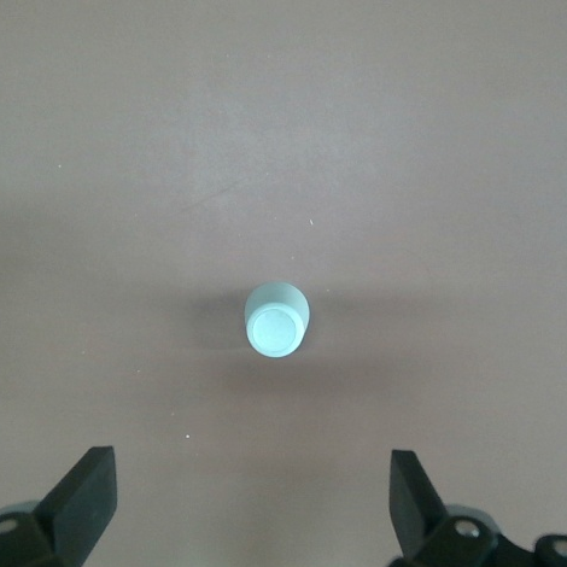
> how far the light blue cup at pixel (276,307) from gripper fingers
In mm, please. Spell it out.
two hundred ninety-seven millimetres
